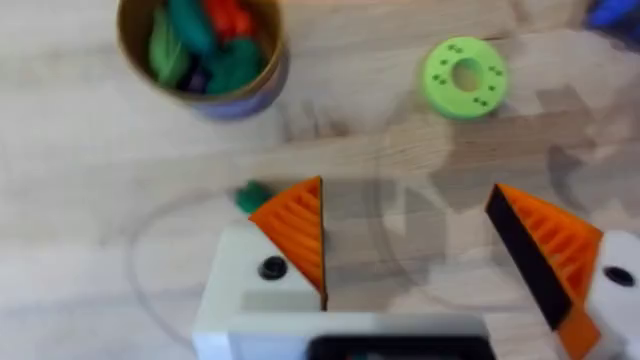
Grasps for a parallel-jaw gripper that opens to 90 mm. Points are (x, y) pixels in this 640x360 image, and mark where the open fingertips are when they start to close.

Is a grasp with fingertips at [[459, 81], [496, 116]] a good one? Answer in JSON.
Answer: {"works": true}

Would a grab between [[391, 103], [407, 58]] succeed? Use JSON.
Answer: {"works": false, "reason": "misses"}

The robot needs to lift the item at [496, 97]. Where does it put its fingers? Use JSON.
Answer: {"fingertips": [[458, 82], [487, 121]]}

